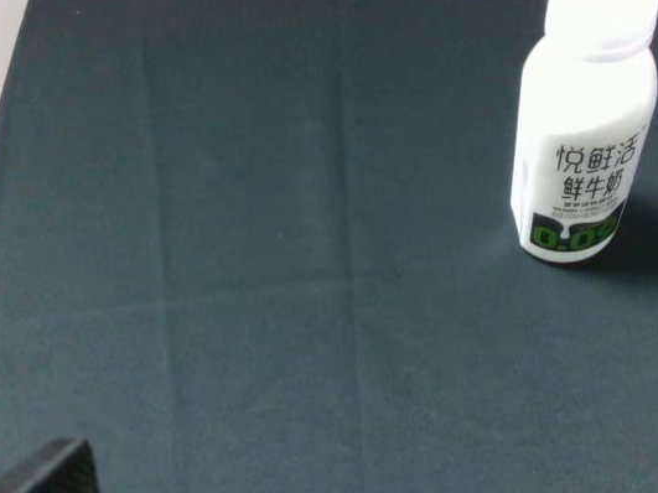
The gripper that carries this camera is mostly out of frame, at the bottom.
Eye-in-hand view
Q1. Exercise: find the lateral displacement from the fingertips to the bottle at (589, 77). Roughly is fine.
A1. Right by 8 centimetres

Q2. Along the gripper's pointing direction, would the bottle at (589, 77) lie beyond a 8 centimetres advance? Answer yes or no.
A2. Yes

